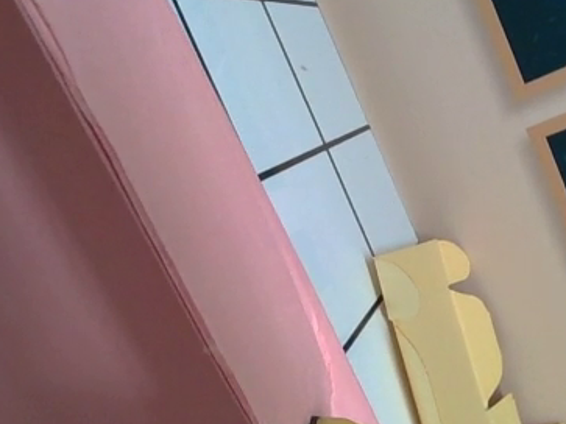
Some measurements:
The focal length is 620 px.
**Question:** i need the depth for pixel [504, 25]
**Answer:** Maybe 45.9 cm.

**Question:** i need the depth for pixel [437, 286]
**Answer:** Maybe 46.5 cm.

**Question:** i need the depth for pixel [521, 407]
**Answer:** Maybe 52.4 cm.

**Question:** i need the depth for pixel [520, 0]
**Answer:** Maybe 45.1 cm.

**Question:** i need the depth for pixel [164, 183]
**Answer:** Maybe 8.1 cm.

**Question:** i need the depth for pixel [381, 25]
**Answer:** Maybe 49.3 cm.

